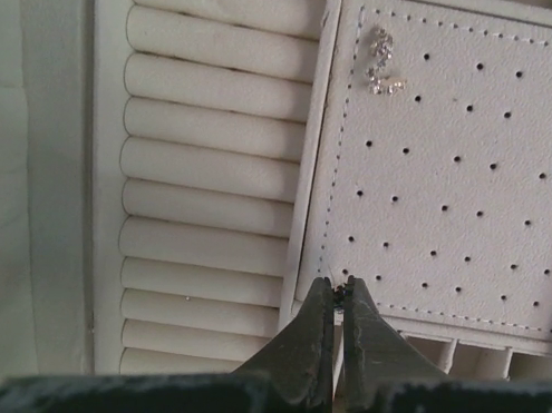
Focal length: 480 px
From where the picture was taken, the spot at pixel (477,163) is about 146 millimetres away.
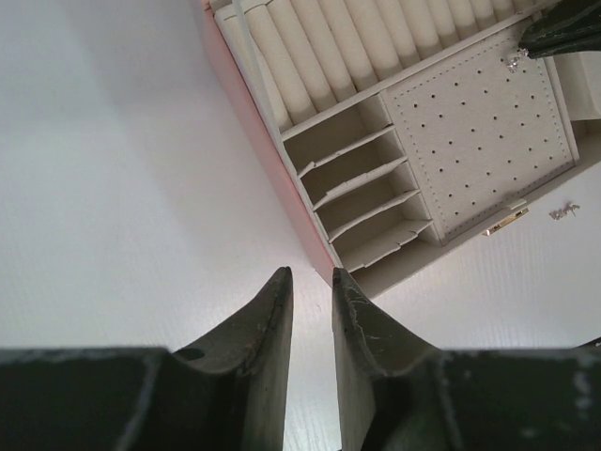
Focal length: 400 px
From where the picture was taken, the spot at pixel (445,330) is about 345 millimetres away.
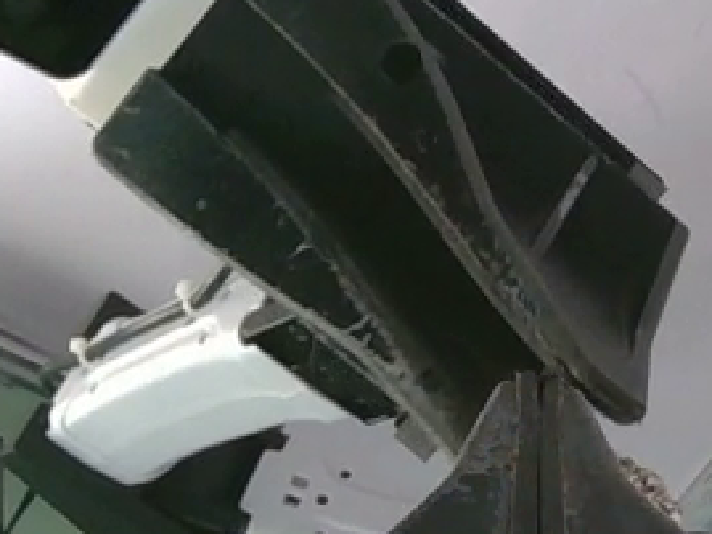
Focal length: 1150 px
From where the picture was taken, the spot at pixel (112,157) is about 229 millimetres away.
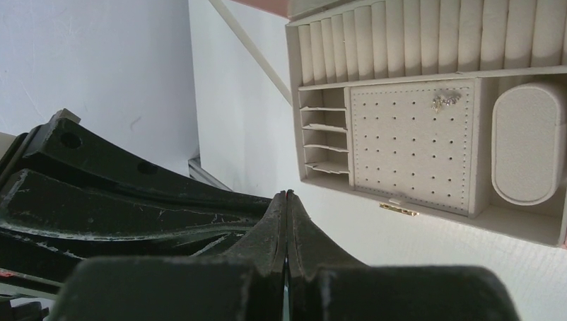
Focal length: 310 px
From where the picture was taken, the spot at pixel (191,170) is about 799 millimetres away.
